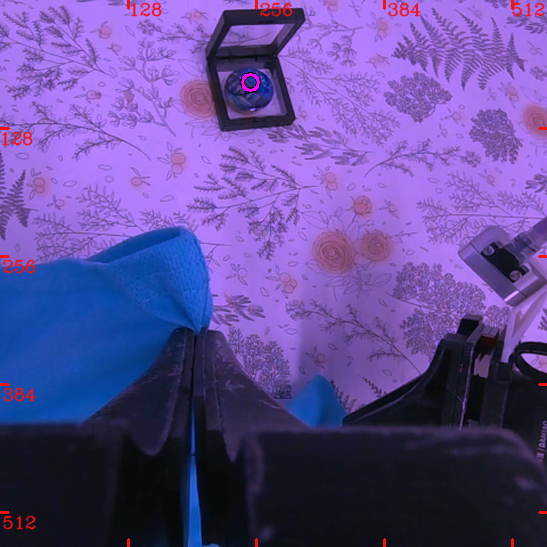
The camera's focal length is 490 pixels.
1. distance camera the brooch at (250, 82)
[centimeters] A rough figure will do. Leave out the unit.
44
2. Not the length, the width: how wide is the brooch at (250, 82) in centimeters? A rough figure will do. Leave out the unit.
5
